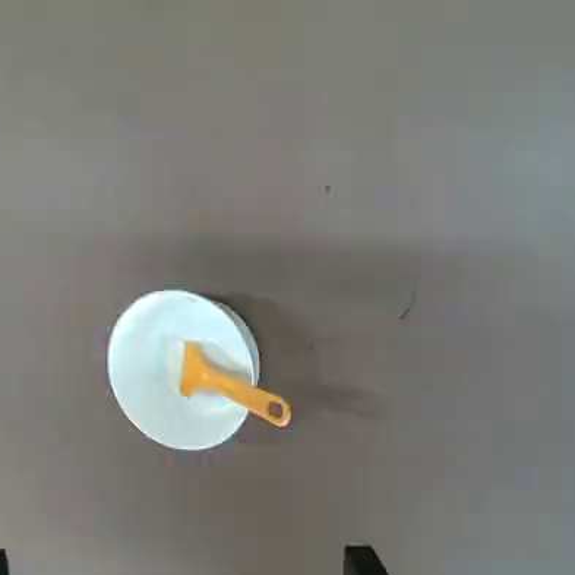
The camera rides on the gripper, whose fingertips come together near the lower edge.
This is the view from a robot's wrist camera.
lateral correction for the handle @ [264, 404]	Right
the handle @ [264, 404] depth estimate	37.7 centimetres
